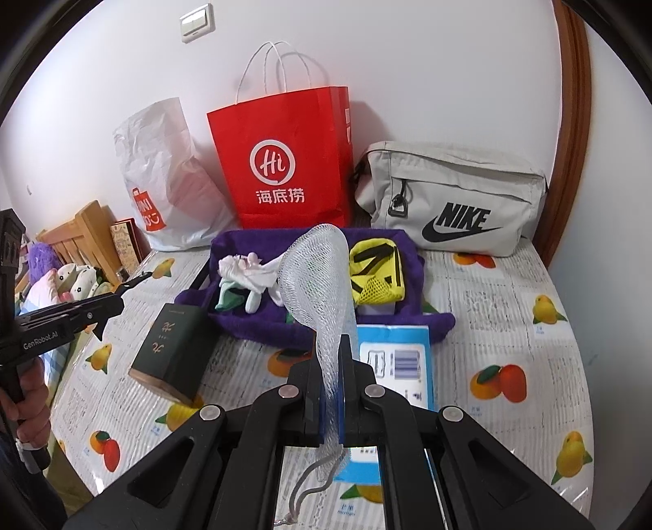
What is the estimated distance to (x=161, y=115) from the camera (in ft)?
0.959

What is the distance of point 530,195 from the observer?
0.321 metres

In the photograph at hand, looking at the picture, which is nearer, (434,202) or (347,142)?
(434,202)

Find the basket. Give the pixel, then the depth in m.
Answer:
(244, 322), 0.298 m

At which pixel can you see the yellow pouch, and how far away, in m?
(377, 273), 0.296 m

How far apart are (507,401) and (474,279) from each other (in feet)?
0.685

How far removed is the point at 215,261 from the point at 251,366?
0.680ft

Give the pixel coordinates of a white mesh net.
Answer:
(320, 277)

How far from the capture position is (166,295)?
399 mm

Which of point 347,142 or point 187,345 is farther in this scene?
point 347,142

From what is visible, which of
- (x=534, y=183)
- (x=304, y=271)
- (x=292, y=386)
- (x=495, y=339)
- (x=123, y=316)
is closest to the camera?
(x=292, y=386)

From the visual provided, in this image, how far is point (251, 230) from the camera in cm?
45.2

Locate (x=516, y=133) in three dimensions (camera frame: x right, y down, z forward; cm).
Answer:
(38.6, -30.0, 35.0)

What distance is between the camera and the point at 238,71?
364 mm

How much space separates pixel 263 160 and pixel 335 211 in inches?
6.13

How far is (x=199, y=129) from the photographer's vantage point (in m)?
0.458

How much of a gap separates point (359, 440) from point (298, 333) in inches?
8.94

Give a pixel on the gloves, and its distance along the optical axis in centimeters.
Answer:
(249,273), 34.3 centimeters

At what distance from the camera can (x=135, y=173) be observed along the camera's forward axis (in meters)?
0.339

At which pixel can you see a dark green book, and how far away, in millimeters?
(170, 350), 240 millimeters

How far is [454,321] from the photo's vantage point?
27.7cm

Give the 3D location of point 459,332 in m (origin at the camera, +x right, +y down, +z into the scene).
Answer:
(0.170, 0.073, 0.296)
